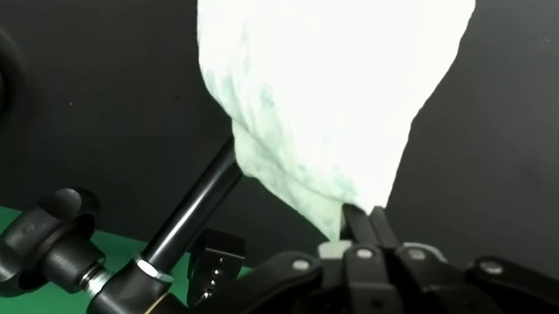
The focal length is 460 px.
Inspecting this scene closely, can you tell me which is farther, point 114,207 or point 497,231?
point 497,231

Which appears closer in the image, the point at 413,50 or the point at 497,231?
the point at 413,50

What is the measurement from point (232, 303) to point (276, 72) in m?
0.099

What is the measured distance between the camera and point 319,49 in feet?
0.562

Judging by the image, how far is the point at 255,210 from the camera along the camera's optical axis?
0.484 m

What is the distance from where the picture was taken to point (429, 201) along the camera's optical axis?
0.501 meters

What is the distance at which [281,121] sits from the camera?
17.8 cm

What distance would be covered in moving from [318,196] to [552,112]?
0.394 m

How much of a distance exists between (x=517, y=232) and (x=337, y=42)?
1.520 feet

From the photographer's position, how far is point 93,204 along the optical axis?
0.268 meters

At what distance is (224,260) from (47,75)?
0.240 metres

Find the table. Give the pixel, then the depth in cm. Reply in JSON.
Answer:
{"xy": [536, 112], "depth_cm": 46.8}

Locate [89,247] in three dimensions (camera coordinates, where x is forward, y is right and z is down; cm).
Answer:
(25.7, -10.7, 5.1)

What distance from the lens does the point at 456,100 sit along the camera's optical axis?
45.4 centimetres

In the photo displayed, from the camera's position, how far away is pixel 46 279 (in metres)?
0.266

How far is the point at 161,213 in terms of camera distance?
18.52 inches

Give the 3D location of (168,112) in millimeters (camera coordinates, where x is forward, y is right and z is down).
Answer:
(428, -103, -41)

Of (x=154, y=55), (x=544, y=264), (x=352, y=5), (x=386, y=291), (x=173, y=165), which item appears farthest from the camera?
(x=544, y=264)
